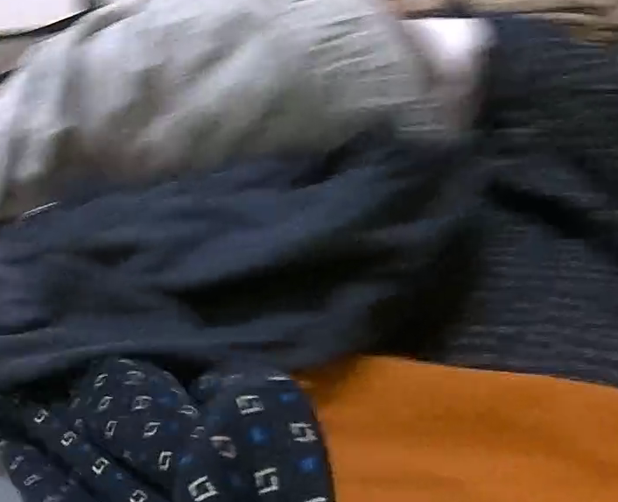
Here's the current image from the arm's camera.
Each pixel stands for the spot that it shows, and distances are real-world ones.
The distance from the point at x=321, y=382 to the point at x=16, y=435 is 10.9 centimeters.
The distance from the point at x=9, y=177 to the point at x=192, y=260 is 17.5 centimeters.
The distance from the point at x=161, y=292 to the point at x=376, y=97 is 18.5 centimeters.
The scene depth at the point at x=9, y=177 is 35.6 centimeters.
